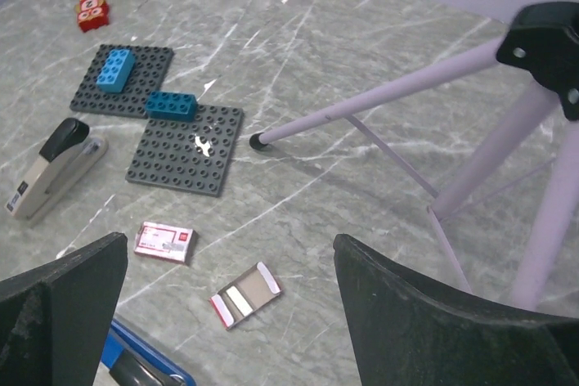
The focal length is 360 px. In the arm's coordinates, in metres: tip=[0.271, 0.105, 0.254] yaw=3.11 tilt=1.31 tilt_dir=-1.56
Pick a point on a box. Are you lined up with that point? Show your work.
Box: pixel (254, 289)
Going straight down, the gripper lands at: (275, 312)
Offset right in the image ≈ -0.022 m
Offset up in the image ≈ 0.023 m
Image right, in the arm's axes = (cos(yaw), sin(yaw)) = (cos(3.11), sin(3.11)) = (-1.000, 0.032)
Image up, in the arm's axes = (-sin(yaw), cos(yaw)) = (-0.032, -1.000)
Move = offset right × image right + offset up × image up = -0.022 × (-1.000, 0.032) + 0.023 × (-0.032, -1.000) = (0.021, -0.024) m
New position = tip + move = (0.271, 0.105) + (0.021, -0.024) = (0.292, 0.081) m
Length of the move = √(0.021² + (-0.024)²) = 0.032 m
Lined up (within 0.02 m)? 0.032 ≥ 0.02, so no
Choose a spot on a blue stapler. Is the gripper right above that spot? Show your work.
Blue stapler: pixel (143, 371)
Going straight down, the gripper lands at: (275, 312)
Offset right in the image ≈ -0.114 m
Offset up in the image ≈ -0.056 m
Image right, in the arm's axes = (cos(yaw), sin(yaw)) = (cos(3.11), sin(3.11)) = (-1.000, 0.032)
Image up, in the arm's axes = (-sin(yaw), cos(yaw)) = (-0.032, -1.000)
Move = offset right × image right + offset up × image up = -0.114 × (-1.000, 0.032) + (-0.056) × (-0.032, -1.000) = (0.116, 0.052) m
New position = tip + move = (0.271, 0.105) + (0.116, 0.052) = (0.387, 0.157) m
Length of the move = √(0.116² + 0.052²) = 0.127 m
Lined up (within 0.02 m)? 0.127 ≥ 0.02, so no
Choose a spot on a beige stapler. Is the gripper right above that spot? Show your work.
Beige stapler: pixel (71, 151)
Going straight down, the gripper lands at: (275, 312)
Offset right in the image ≈ -0.252 m
Offset up in the image ≈ 0.195 m
Image right, in the arm's axes = (cos(yaw), sin(yaw)) = (cos(3.11), sin(3.11)) = (-1.000, 0.032)
Image up, in the arm's axes = (-sin(yaw), cos(yaw)) = (-0.032, -1.000)
Move = offset right × image right + offset up × image up = -0.252 × (-1.000, 0.032) + 0.195 × (-0.032, -1.000) = (0.246, -0.203) m
New position = tip + move = (0.271, 0.105) + (0.246, -0.203) = (0.517, -0.098) m
Length of the move = √(0.246² + (-0.203)²) = 0.319 m
Lined up (within 0.02 m)? 0.319 ≥ 0.02, so no
